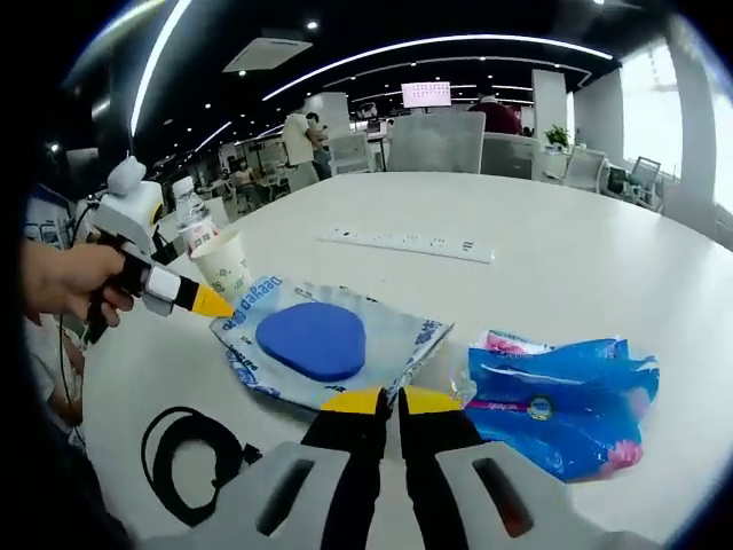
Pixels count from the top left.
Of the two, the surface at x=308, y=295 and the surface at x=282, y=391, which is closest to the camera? The surface at x=282, y=391
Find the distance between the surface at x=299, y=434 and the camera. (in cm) 13.9 cm
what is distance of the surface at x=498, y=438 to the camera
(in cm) 10.3 cm
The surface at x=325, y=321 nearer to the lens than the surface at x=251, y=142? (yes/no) Yes
